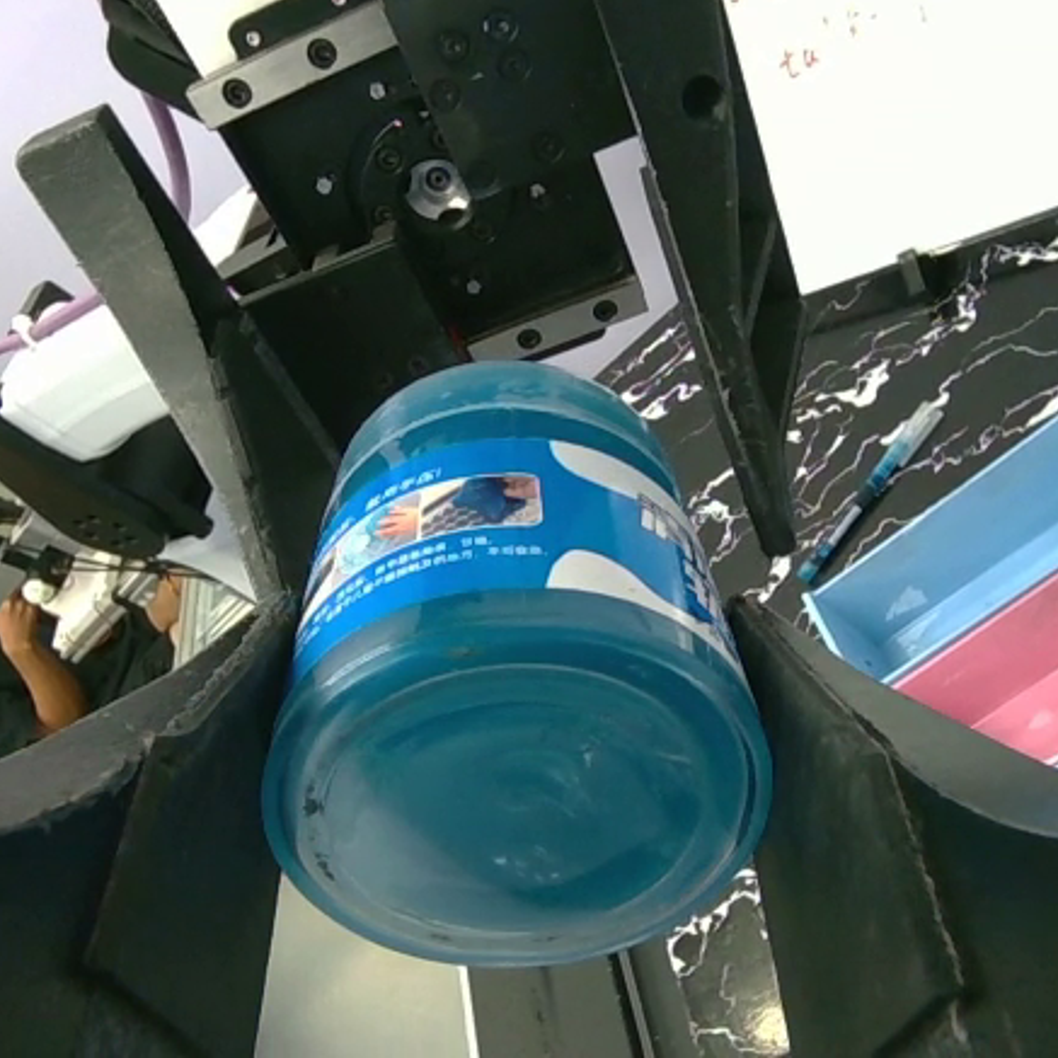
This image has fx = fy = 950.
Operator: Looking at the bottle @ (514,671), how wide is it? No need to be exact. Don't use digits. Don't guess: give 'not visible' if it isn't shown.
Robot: Fifty-eight millimetres.
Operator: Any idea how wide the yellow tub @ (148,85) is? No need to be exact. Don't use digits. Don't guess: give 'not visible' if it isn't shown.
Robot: not visible
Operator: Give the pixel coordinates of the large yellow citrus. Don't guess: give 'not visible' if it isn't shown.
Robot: not visible
